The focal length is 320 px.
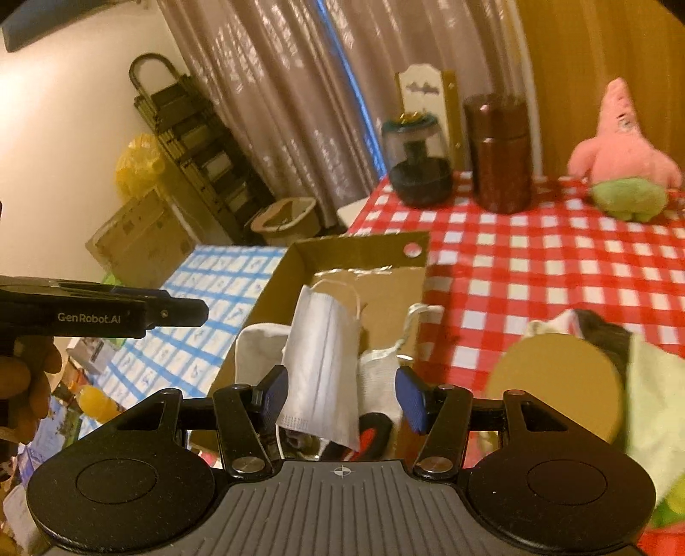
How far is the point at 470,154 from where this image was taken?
1.559 ft

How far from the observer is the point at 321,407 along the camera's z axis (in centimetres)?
26.9

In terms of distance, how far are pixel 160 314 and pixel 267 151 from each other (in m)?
2.025

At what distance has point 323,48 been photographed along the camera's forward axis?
1.184 metres

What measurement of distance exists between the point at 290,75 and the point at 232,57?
1.387ft

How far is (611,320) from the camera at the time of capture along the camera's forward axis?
0.283 meters

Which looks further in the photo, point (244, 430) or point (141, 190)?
point (141, 190)

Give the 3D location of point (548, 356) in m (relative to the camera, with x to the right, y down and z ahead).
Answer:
(0.130, 0.038, 0.169)

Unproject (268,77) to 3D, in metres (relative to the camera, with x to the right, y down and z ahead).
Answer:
(-0.409, -1.218, 1.441)

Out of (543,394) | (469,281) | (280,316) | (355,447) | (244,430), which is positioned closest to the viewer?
(244,430)

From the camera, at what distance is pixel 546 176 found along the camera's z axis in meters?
0.521

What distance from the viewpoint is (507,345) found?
0.329 meters

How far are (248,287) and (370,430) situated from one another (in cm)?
88.7

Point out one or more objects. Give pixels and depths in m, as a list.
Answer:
- pleated mask (321, 363): 0.300 m

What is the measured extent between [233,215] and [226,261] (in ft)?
2.900

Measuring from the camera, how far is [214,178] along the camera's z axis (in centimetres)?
192.4

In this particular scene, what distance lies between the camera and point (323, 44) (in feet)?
3.845

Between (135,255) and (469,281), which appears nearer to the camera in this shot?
(469,281)
